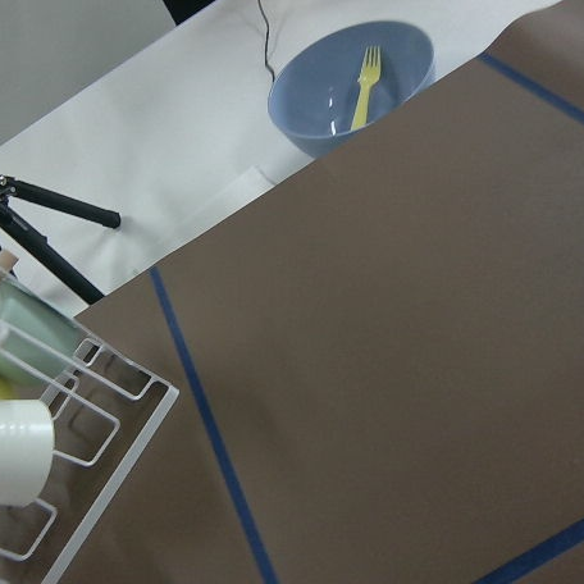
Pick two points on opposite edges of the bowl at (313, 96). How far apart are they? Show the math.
Real size: about 19.1 cm
Opposite edges: (277, 126), (423, 30)
Size in pixels = sqrt((423 - 277)^2 + (126 - 30)^2) = 175 px
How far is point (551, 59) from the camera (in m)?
0.543
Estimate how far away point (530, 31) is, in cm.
56.9
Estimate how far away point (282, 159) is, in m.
0.786
